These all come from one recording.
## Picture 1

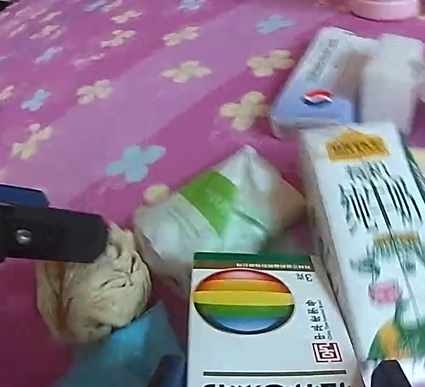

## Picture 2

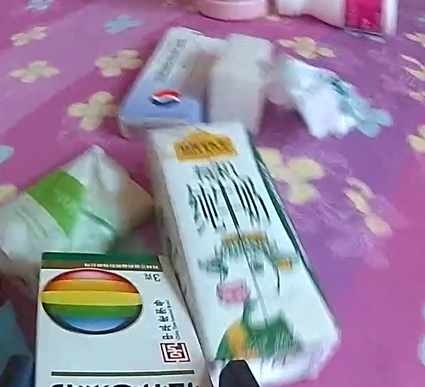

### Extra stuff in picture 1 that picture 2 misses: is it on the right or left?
left

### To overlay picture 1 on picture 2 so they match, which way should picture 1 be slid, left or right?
left

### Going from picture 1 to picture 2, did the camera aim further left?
no

